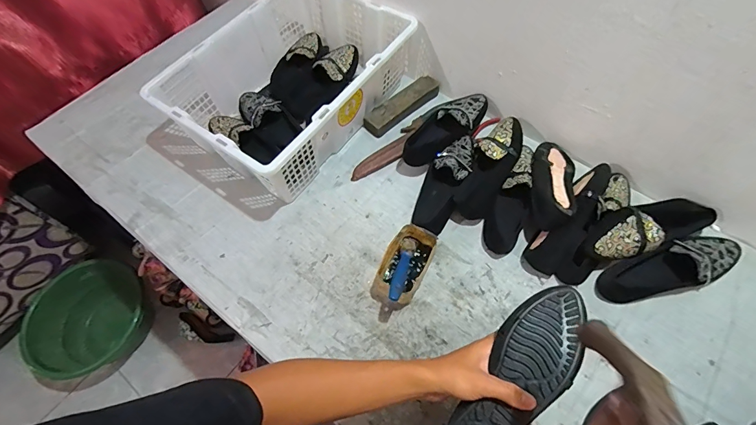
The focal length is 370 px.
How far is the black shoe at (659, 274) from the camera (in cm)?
63.7
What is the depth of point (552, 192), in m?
0.683
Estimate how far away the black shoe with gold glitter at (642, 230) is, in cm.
65.4
